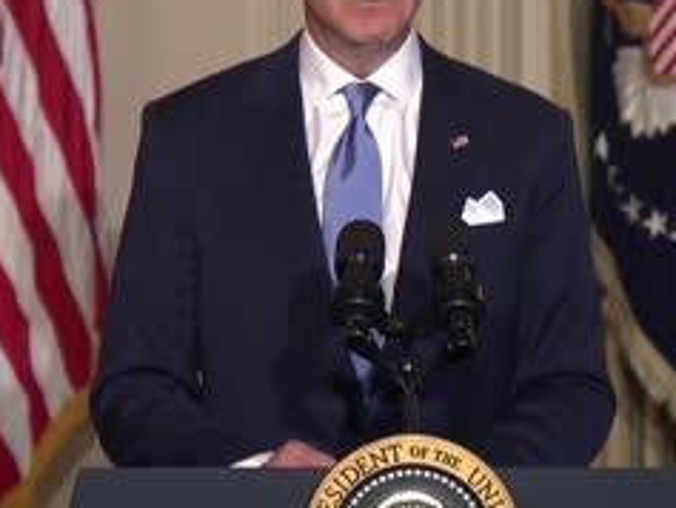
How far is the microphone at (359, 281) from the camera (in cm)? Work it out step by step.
Opposite edges: (357, 219), (361, 357)
True size parallel to the image plane ≈ 13.4 cm
Apparent size = √((361 - 357)² + (357 - 219)²) = 138 px
Focal length ≈ 3690 px
Depth = focal length × true size / apparent size = 3690 × 13.4 / 138 = 358.3 cm
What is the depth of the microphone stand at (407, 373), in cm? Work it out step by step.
Opposite edges: (337, 321), (477, 321)
True size parallel to the image plane ≈ 13.6 cm
Apparent size = 477 - 337 = 140 px
Depth = focal length × true size / apparent size = 3690 × 13.6 / 140 = 358.5 cm
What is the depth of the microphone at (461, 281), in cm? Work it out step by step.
Opposite edges: (455, 219), (460, 359)
True size parallel to the image plane ≈ 13.7 cm
Apparent size = √((460 - 455)² + (359 - 219)²) = 140 px
Depth = focal length × true size / apparent size = 3690 × 13.7 / 140 = 361.1 cm
